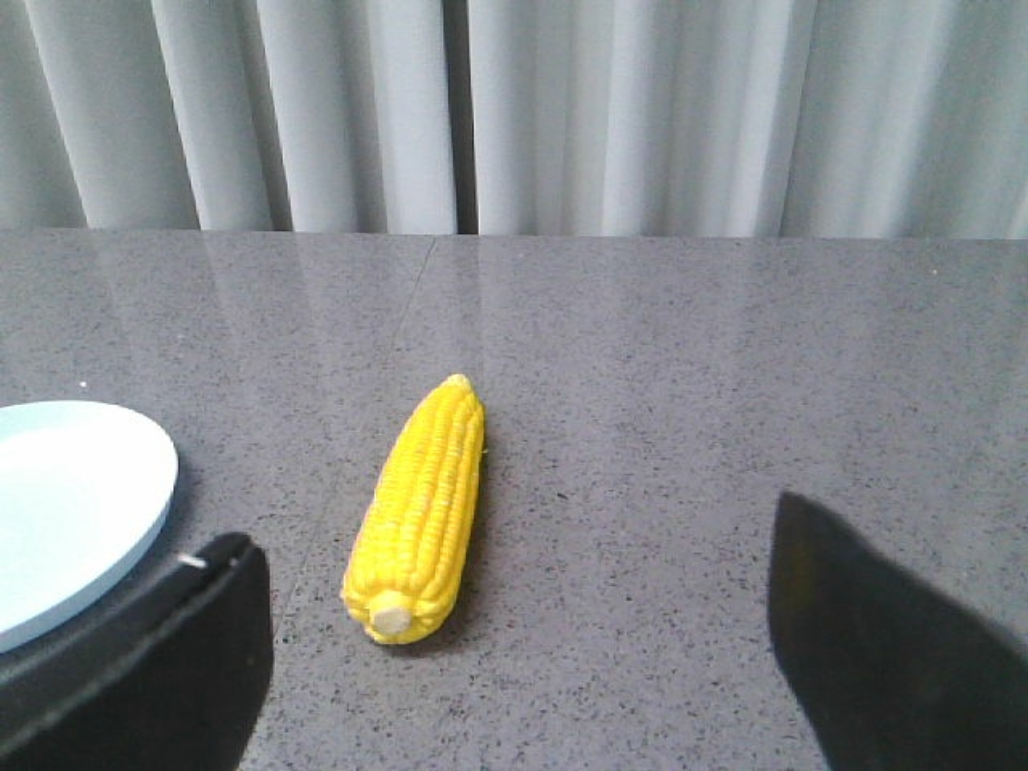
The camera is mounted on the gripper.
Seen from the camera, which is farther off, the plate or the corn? The plate.
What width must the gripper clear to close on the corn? Approximately 4.5 cm.
